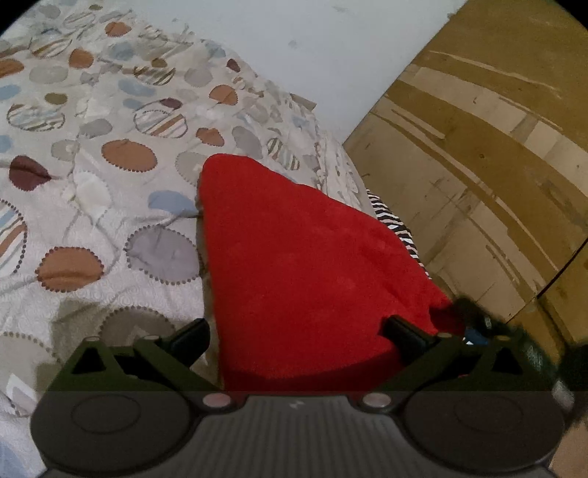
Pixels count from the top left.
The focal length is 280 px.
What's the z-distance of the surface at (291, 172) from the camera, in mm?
The surface at (291, 172) sits about 461 mm away.

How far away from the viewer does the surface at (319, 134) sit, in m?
I'd say 0.647 m.

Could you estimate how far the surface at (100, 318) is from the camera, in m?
About 0.126 m.

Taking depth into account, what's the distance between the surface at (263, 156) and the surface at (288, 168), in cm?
Roughly 5.4 cm in a straight line.

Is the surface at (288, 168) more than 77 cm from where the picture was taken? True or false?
false

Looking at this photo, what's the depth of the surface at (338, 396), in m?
Maybe 0.060 m.

